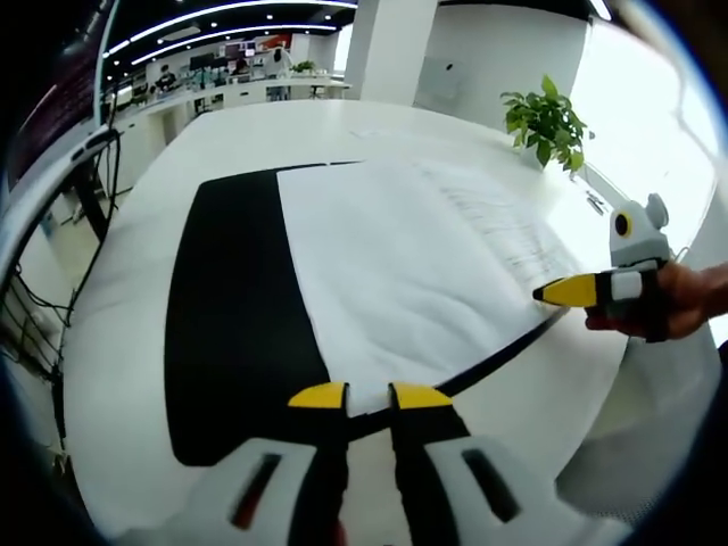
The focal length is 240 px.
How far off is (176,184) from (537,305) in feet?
1.55

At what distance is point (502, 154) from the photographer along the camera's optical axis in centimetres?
63.5

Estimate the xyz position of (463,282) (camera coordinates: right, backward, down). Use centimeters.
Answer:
(8.1, -19.0, 0.8)

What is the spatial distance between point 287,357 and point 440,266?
0.466ft

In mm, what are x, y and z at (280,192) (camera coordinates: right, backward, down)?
(-99, -251, -93)

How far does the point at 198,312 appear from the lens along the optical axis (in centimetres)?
14.1

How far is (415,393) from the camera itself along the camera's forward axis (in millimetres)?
94

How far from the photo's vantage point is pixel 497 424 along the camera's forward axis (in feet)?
0.39

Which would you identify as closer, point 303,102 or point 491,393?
point 491,393

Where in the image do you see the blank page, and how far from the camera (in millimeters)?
(387,262), 197 millimeters

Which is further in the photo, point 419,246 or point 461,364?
point 419,246

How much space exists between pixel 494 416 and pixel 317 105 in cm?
92.9

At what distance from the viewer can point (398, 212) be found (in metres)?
0.25

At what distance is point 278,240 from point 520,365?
0.23m

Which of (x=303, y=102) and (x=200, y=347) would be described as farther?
(x=303, y=102)

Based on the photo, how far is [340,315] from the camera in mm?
159

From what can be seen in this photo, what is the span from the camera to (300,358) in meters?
0.14

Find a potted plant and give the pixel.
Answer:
(548,120)

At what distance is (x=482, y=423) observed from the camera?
0.12 metres
